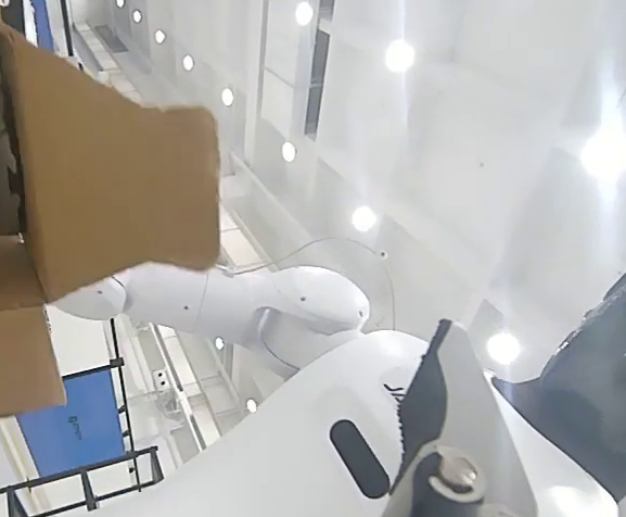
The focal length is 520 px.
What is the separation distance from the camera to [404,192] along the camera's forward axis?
17.098 ft

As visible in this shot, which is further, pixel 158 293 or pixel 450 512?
pixel 158 293

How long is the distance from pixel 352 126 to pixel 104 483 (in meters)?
3.969

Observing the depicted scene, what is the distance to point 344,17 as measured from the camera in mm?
5137

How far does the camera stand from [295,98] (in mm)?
5857

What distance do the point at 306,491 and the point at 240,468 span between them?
0.066 m

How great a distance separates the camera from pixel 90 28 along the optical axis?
7.219m

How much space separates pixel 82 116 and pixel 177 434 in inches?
221.19

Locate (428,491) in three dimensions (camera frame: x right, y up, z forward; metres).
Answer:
(0.017, -0.034, 0.080)

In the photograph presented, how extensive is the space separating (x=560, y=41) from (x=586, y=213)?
3.871 feet

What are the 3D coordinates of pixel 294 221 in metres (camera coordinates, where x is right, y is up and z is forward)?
(-0.219, 0.439, 6.327)

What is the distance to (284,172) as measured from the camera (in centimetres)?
632.9

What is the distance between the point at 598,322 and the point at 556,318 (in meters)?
4.327

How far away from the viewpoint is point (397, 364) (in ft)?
1.577

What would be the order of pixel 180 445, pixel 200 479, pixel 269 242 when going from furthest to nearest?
pixel 269 242
pixel 180 445
pixel 200 479

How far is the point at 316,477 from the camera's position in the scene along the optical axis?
0.418 m

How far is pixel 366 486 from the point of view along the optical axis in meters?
0.403

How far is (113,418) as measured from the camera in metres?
3.486

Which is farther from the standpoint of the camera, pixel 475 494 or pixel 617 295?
pixel 617 295

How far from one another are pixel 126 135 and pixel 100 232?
2.8cm

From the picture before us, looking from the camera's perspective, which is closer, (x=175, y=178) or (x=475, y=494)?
(x=475, y=494)

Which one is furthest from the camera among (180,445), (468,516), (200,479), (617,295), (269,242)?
(269,242)

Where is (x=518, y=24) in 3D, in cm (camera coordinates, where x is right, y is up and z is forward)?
(138.9, 161.5, 414.6)
